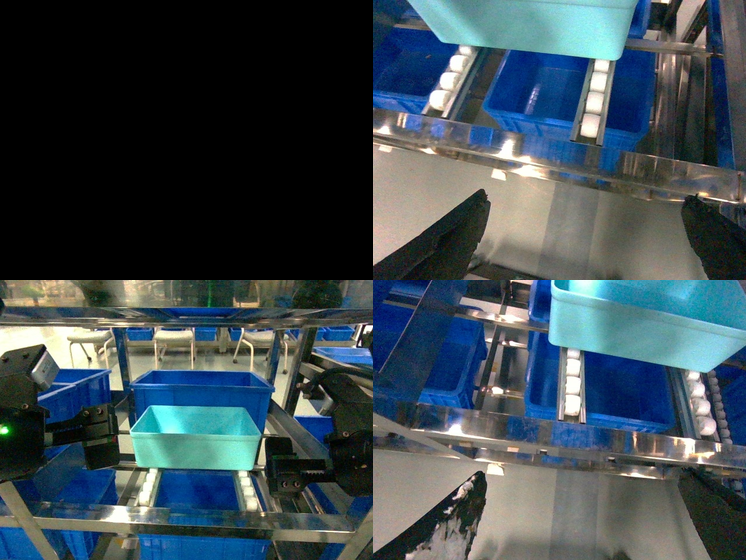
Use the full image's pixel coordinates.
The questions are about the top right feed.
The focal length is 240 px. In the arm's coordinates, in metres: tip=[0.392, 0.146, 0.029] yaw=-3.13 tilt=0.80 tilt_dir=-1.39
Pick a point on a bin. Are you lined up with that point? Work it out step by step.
Bin: at (531, 21)
Spot straight below the gripper: (603, 206)
Gap right in the picture: about -0.079 m
Gap up in the picture: about 0.225 m
Picture right, in the arm's axes = (cos(yaw), sin(yaw)) = (cos(-3.13), sin(-3.13)) = (-1.000, -0.012)
Picture up, in the arm's axes = (-sin(yaw), cos(yaw)) = (0.012, -1.000)
Move = gap right * picture right + gap up * picture up = -0.079 * (-1.000, -0.012) + 0.225 * (0.012, -1.000) = (0.082, -0.224) m
Goal = tip + move = (0.392, 0.146) + (0.082, -0.224) = (0.474, -0.078) m
Distance to move = sqrt(0.082^2 + (-0.224)^2) = 0.239 m
Lined up (within 0.02 m)? 0.239 >= 0.02, so no
